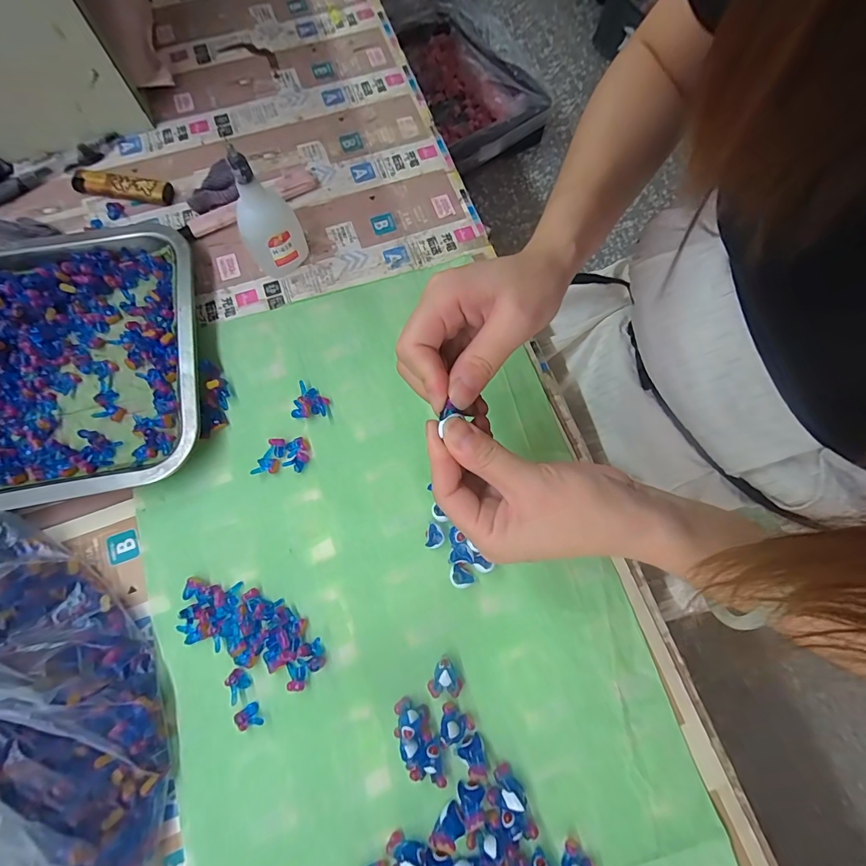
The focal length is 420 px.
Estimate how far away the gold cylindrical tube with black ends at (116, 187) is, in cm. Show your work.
Edges: (71, 179), (175, 196)
True size ≈ 8.9 cm
Apparent size = sqrt((175 - 71)^2 + (196 - 179)^2) = 105 px
Depth = focal length * true size / apparent size = 420 * 8.9 / 105 = 35.6 cm
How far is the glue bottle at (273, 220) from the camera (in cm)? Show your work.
Edges: (228, 147), (296, 270)
True size ≈ 10.2 cm
Apparent size = sqrt((296 - 228)^2 + (270 - 147)^2) = 141 px
Depth = focal length * true size / apparent size = 420 * 10.2 / 141 = 30.4 cm
